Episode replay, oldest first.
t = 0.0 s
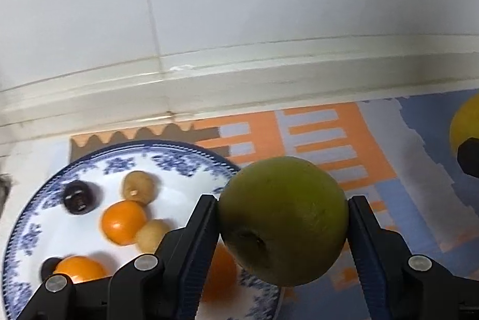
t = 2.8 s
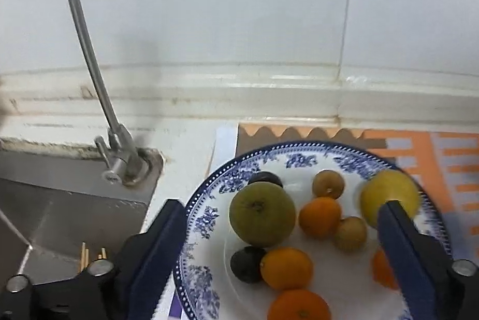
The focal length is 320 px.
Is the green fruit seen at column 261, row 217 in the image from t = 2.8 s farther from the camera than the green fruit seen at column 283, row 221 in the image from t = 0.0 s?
yes
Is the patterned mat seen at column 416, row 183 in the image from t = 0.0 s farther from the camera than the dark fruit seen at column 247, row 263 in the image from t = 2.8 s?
yes
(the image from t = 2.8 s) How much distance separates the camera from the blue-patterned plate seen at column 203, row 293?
7.7 inches
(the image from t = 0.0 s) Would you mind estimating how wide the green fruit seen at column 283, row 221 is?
1.8 inches
